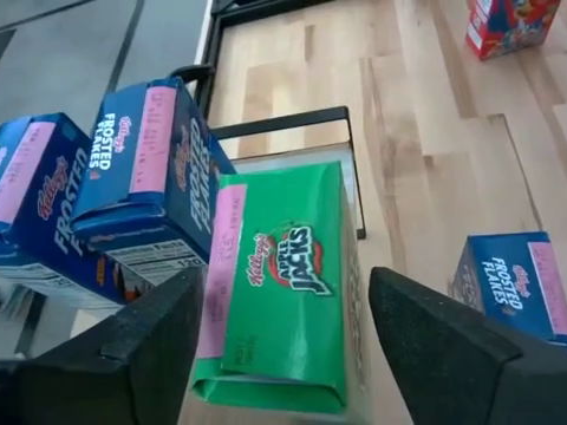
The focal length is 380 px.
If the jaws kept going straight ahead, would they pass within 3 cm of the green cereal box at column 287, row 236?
Yes.
